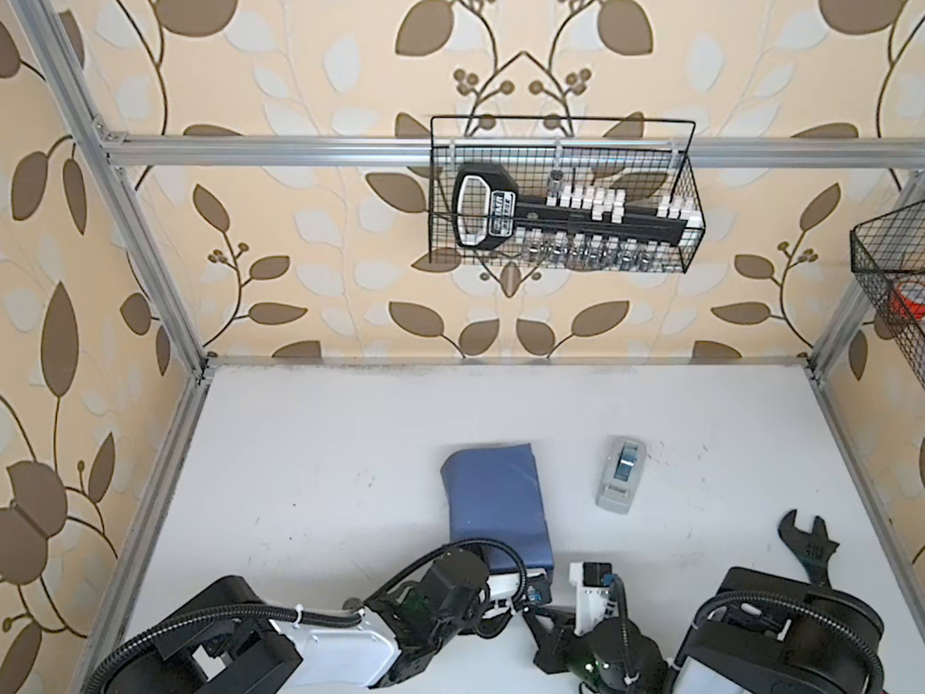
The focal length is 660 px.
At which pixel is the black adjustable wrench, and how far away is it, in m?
(813, 550), 0.967 m
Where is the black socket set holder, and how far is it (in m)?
(490, 213), 0.858 m
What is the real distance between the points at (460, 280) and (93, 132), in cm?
57.1
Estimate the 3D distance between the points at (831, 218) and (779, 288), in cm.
14.1
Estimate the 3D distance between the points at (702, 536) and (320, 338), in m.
0.75
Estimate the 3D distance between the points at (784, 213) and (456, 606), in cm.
80.0
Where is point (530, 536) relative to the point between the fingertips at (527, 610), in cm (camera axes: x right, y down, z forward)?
0.7, -9.7, 3.0
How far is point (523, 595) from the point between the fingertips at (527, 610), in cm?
14.5
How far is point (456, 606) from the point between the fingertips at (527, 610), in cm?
22.5
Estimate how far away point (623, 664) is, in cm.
69.3
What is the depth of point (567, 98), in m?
0.89
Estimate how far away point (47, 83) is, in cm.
84.9
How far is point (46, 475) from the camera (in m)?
0.87
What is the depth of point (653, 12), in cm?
81.2
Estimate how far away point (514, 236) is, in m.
0.89
